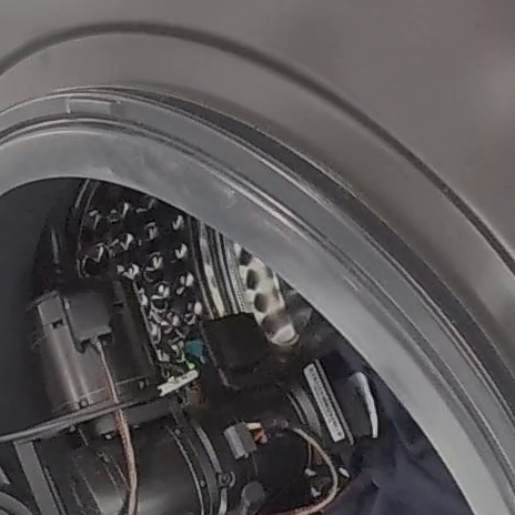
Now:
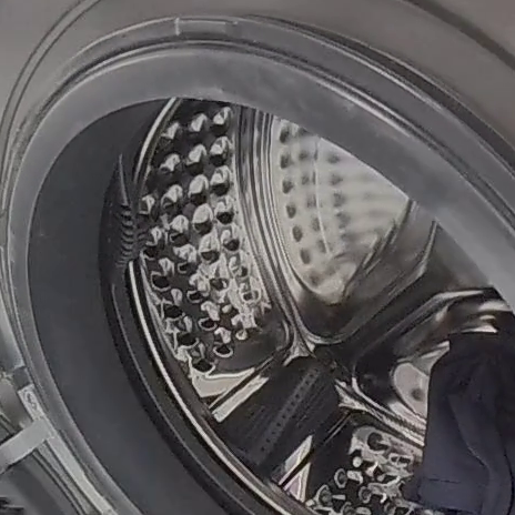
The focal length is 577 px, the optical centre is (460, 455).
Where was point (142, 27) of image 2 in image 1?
[44, 101]
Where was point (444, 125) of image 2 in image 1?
[331, 215]
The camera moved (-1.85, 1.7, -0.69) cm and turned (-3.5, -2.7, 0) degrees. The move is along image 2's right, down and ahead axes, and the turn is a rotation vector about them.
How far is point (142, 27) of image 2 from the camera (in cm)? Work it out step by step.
In image 1: (44, 101)
Lens distortion: too large to triangulate
Estimated depth ≈ 13.0 cm
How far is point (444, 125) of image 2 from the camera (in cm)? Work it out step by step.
In image 1: (331, 215)
Lens distortion: too large to triangulate
Estimated depth ≈ 12.0 cm
